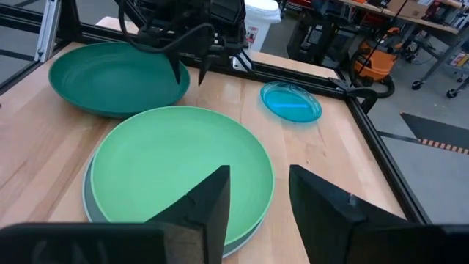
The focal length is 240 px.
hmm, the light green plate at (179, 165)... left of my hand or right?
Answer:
left
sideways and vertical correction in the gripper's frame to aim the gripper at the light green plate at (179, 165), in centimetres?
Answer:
left: 9.7 / down: 12.0
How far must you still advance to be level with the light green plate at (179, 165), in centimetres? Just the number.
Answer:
23.3
